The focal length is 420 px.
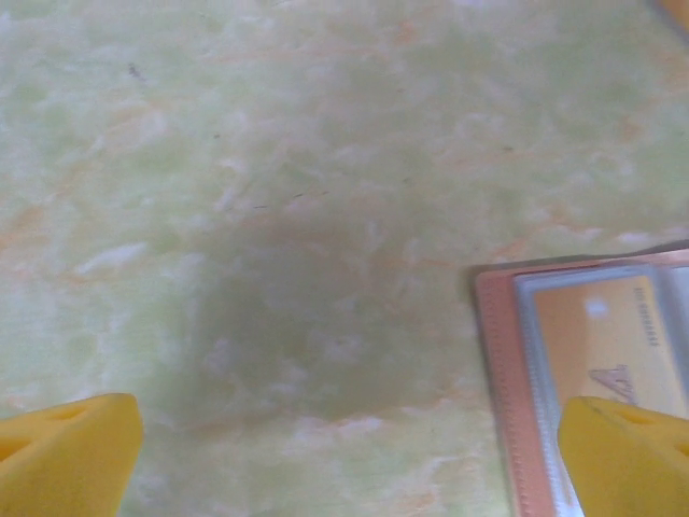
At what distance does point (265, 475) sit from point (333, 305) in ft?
0.234

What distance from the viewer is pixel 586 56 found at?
0.721 ft

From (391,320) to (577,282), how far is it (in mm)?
86

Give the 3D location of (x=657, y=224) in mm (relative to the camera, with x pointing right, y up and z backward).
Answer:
(150, 16, -200)

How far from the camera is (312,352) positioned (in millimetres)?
175

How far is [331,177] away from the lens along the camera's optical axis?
19.4 cm

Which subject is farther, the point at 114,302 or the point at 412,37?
the point at 412,37

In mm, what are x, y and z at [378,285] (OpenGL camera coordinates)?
(15, -12, -183)

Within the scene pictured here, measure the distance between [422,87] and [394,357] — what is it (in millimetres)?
130

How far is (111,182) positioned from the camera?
0.608 feet

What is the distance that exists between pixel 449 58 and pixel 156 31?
0.145 m

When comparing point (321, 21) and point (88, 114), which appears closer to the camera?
point (88, 114)

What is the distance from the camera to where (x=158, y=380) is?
0.168m

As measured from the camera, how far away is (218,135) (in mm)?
194

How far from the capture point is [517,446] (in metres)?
0.172

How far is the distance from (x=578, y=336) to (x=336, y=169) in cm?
12.9

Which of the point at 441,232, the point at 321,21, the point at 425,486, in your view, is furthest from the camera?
the point at 321,21

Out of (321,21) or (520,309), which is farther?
(321,21)

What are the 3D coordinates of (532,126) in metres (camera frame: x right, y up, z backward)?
(0.093, 0.065, -0.208)

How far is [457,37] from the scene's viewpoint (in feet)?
0.711

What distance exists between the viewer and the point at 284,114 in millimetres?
199

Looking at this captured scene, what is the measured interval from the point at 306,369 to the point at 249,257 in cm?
5.3

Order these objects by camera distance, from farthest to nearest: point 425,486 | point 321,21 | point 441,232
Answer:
point 321,21 > point 441,232 > point 425,486
